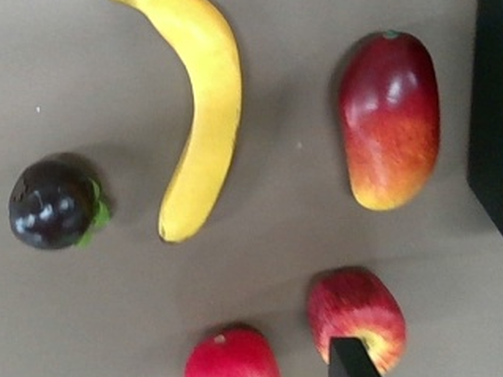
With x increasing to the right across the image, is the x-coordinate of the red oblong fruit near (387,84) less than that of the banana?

No.

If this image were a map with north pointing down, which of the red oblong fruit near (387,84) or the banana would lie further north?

The red oblong fruit.

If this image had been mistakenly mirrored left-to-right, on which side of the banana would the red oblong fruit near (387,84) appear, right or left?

Left.

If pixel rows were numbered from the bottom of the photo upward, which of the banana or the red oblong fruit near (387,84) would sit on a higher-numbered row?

The banana.

